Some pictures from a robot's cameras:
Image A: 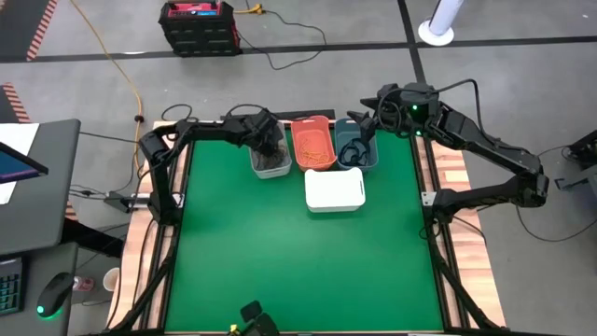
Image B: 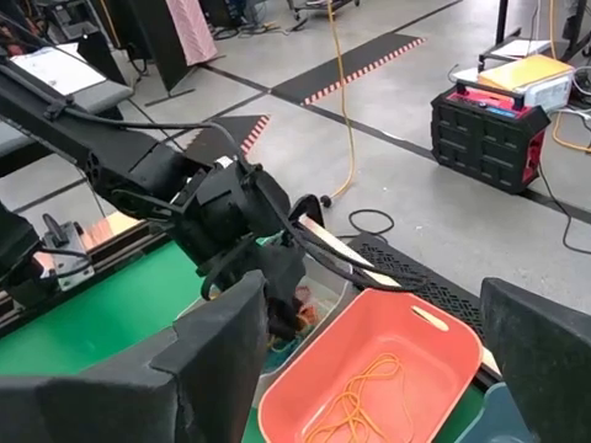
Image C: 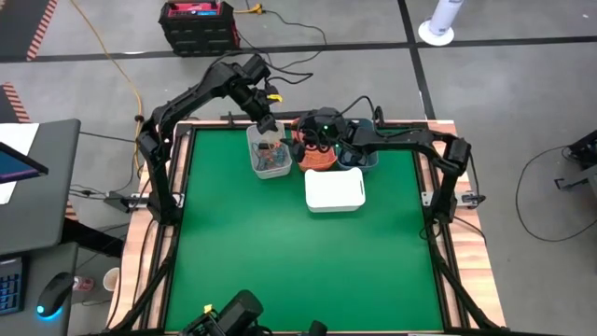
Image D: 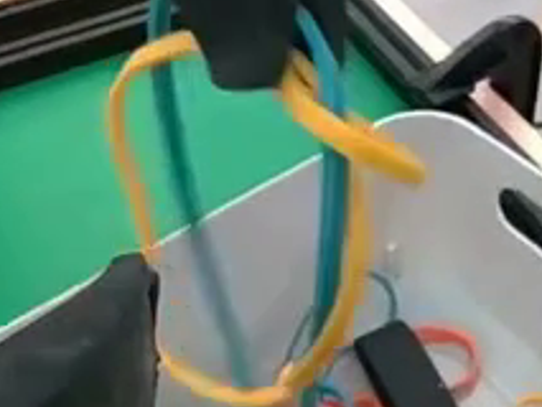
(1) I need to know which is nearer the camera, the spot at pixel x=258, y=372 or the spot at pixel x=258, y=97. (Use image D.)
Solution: The spot at pixel x=258, y=372
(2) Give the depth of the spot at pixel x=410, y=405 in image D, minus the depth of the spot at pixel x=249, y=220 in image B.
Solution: -9 centimeters
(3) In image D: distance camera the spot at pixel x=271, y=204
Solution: Around 30 centimeters
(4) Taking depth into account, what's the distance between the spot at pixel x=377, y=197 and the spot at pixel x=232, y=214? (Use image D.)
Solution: Around 6 centimeters
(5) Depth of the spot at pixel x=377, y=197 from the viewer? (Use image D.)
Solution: Around 32 centimeters
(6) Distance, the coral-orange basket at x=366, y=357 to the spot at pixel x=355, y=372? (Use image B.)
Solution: Around 2 centimeters
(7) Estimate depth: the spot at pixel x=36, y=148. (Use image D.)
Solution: Around 43 centimeters
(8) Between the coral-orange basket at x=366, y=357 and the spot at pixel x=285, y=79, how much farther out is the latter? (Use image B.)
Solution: Around 307 centimeters
